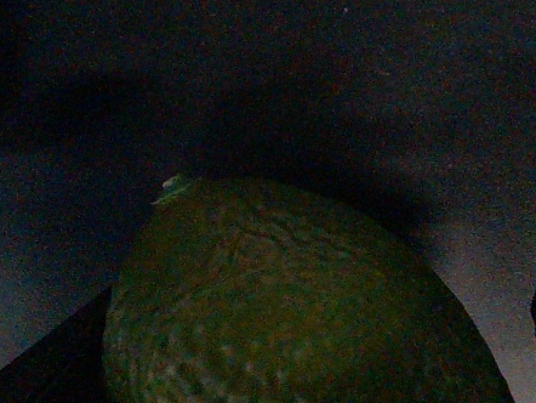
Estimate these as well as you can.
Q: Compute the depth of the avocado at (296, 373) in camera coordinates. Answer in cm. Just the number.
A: 6.3
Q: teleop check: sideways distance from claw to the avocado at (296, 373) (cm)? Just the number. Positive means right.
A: -0.6
